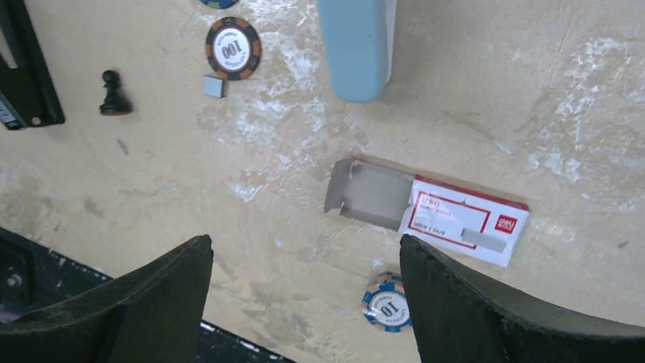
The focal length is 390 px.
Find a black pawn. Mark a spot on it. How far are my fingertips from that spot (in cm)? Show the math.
Where the fingertips would meet: at (301, 265), depth: about 14.8 cm
Black pawn: at (114, 107), depth: about 28.4 cm
Ahead = object depth - fingertip depth = 28.4 - 14.8 = 13.6 cm
Right of the fingertips: about -14.0 cm
Down from the fingertips: about -9.2 cm
Distance = sqrt(ahead^2 + right^2 + down^2) = sqrt(13.6^2 + (-14.0)^2 + (-9.2)^2) = 21.6 cm
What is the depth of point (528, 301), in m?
0.085
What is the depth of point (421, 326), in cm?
12.2
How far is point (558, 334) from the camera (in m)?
0.057
